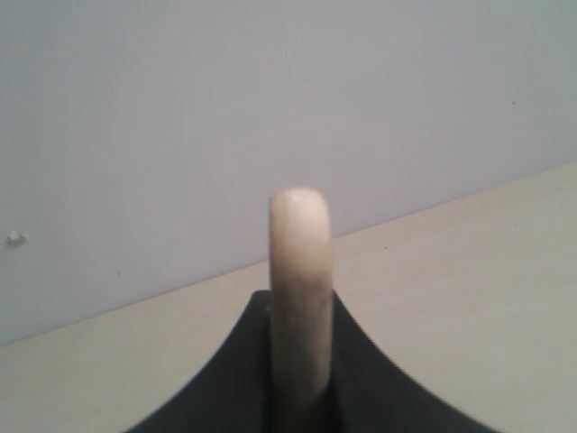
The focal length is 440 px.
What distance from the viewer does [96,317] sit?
0.540 metres

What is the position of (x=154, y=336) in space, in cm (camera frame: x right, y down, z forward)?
(-13.6, 14.1, 46.1)

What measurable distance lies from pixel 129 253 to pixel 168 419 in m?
0.473

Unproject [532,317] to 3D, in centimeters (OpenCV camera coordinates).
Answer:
(16.8, 8.1, 30.7)

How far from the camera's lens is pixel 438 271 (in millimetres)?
384

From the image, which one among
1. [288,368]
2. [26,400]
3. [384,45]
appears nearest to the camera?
[288,368]

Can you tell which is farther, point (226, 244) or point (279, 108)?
point (226, 244)

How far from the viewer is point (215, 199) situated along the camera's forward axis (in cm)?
47.6

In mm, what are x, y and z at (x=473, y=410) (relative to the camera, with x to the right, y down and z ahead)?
(110, 125, 265)

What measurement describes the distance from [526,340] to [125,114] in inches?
15.36

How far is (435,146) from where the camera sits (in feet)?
1.461

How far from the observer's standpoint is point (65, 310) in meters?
0.544

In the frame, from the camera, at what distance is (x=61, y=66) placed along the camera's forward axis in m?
0.422

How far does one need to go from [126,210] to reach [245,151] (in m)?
0.150

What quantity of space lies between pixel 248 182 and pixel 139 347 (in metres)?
0.200

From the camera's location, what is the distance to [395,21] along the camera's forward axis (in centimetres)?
39.6

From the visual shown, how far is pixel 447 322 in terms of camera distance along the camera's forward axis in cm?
33.1

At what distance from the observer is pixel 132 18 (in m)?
0.400

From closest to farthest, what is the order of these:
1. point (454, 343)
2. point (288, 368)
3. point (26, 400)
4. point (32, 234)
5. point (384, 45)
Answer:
point (288, 368) < point (454, 343) < point (384, 45) < point (26, 400) < point (32, 234)

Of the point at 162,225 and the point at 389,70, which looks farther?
the point at 162,225

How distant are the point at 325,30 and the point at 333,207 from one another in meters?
0.179

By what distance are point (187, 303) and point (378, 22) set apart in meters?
0.345

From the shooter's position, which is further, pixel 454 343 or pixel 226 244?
pixel 226 244
